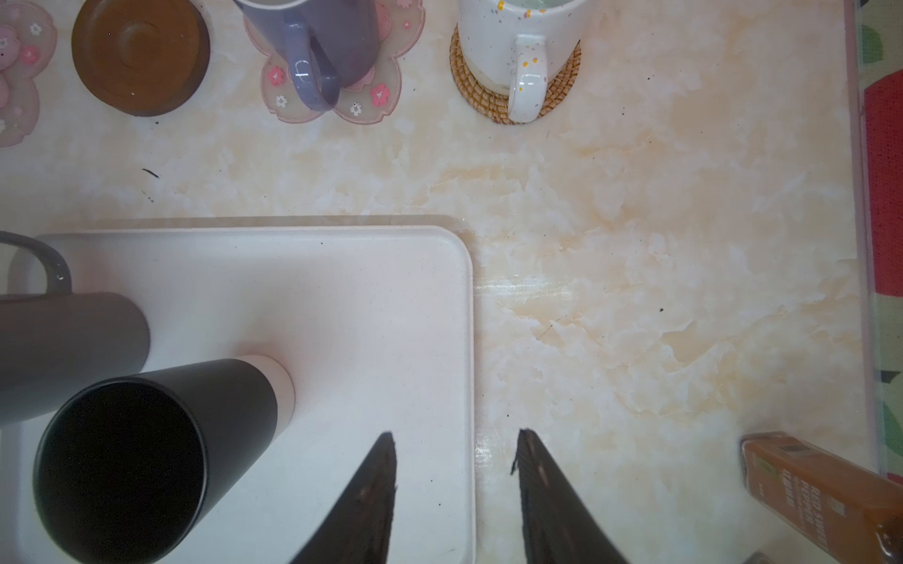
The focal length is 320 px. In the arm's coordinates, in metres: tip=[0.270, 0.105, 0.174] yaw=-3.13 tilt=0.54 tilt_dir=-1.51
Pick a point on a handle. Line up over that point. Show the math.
Handle: pixel (531, 71)
Going straight down, the gripper lands at: (459, 356)
Offset right in the image ≈ 0.039 m
Offset up in the image ≈ 0.160 m
Image right, in the arm's axes = (cos(yaw), sin(yaw)) = (cos(-3.13), sin(-3.13)) = (-1.000, -0.012)
Image up, in the arm's axes = (-sin(yaw), cos(yaw)) = (0.012, -1.000)
Move = offset right · image right + offset up · image up = 0.039 · (-1.000, -0.012) + 0.160 · (0.012, -1.000) = (-0.037, -0.160) m
Goal = tip + move = (0.270, 0.105) + (-0.037, -0.160) = (0.233, -0.055) m
Distance to move = √((-0.037)² + (-0.160)²) = 0.164 m
Already lined up (within 0.02 m)? 0.164 ≥ 0.02, so no
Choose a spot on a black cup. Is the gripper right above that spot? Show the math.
Black cup: pixel (117, 433)
Going straight down, the gripper lands at: (459, 356)
Offset right in the image ≈ -0.195 m
Offset up in the image ≈ -0.032 m
Image right, in the arm's axes = (cos(yaw), sin(yaw)) = (cos(-3.13), sin(-3.13)) = (-1.000, -0.012)
Image up, in the arm's axes = (-sin(yaw), cos(yaw)) = (0.012, -1.000)
Move = offset right · image right + offset up · image up = -0.195 · (-1.000, -0.012) + (-0.032) · (0.012, -1.000) = (0.195, 0.034) m
Goal = tip + move = (0.270, 0.105) + (0.195, 0.034) = (0.465, 0.139) m
Distance to move = √(0.195² + 0.034²) = 0.198 m
Lined up (within 0.02 m)? 0.198 ≥ 0.02, so no
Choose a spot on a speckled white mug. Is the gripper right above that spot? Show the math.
Speckled white mug: pixel (518, 42)
Going straight down, the gripper lands at: (459, 356)
Offset right in the image ≈ 0.033 m
Offset up in the image ≈ 0.179 m
Image right, in the arm's axes = (cos(yaw), sin(yaw)) = (cos(-3.13), sin(-3.13)) = (-1.000, -0.012)
Image up, in the arm's axes = (-sin(yaw), cos(yaw)) = (0.012, -1.000)
Move = offset right · image right + offset up · image up = 0.033 · (-1.000, -0.012) + 0.179 · (0.012, -1.000) = (-0.031, -0.179) m
Goal = tip + move = (0.270, 0.105) + (-0.031, -0.179) = (0.239, -0.074) m
Distance to move = √((-0.031)² + (-0.179)²) = 0.182 m
Lined up (within 0.02 m)? 0.182 ≥ 0.02, so no
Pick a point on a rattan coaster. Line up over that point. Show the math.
Rattan coaster: pixel (487, 102)
Going straight down, the gripper lands at: (459, 356)
Offset right in the image ≈ 0.021 m
Offset up in the image ≈ 0.194 m
Image right, in the arm's axes = (cos(yaw), sin(yaw)) = (cos(-3.13), sin(-3.13)) = (-1.000, -0.012)
Image up, in the arm's axes = (-sin(yaw), cos(yaw)) = (0.012, -1.000)
Move = offset right · image right + offset up · image up = 0.021 · (-1.000, -0.012) + 0.194 · (0.012, -1.000) = (-0.019, -0.194) m
Goal = tip + move = (0.270, 0.105) + (-0.019, -0.194) = (0.251, -0.089) m
Distance to move = √((-0.019)² + (-0.194)²) = 0.195 m
Already lined up (within 0.02 m)? 0.195 ≥ 0.02, so no
